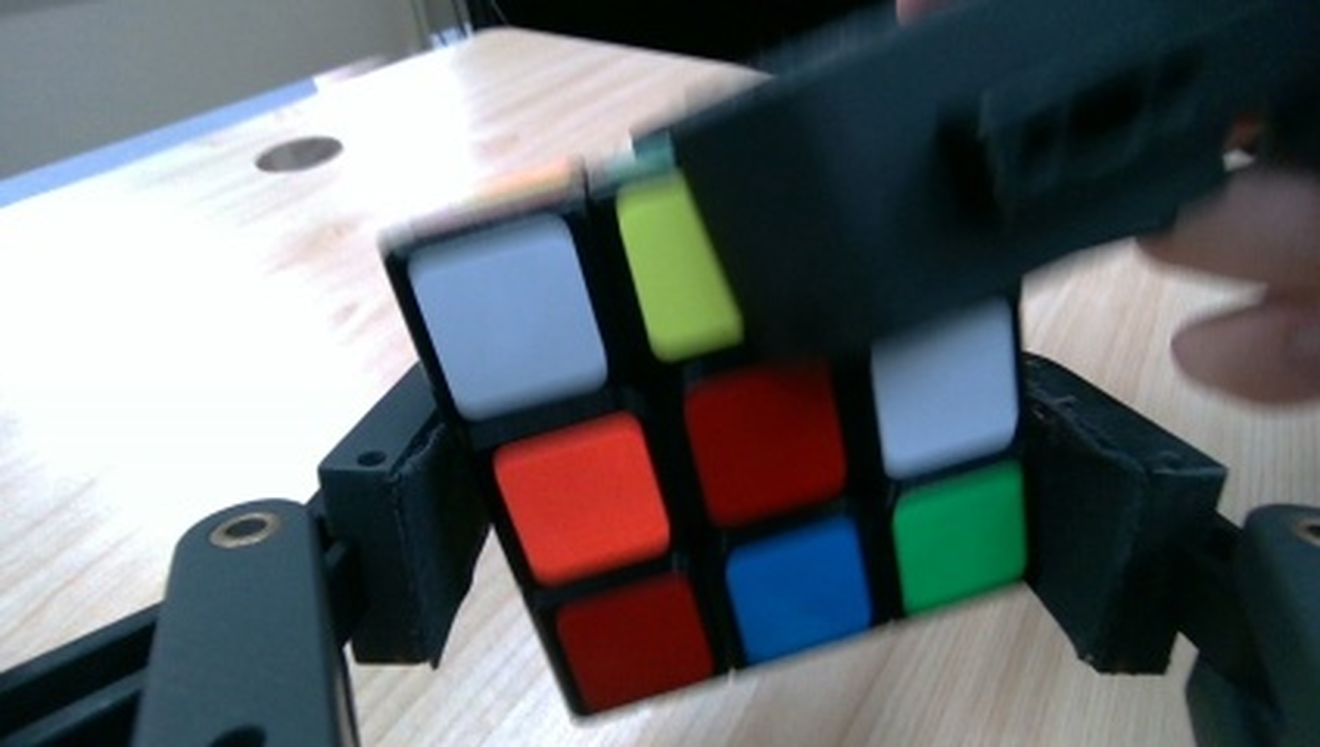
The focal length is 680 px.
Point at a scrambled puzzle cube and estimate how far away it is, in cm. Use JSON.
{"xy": [748, 505], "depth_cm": 6.9}
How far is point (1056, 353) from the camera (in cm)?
23.7
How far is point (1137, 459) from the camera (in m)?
0.064
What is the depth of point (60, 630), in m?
0.173
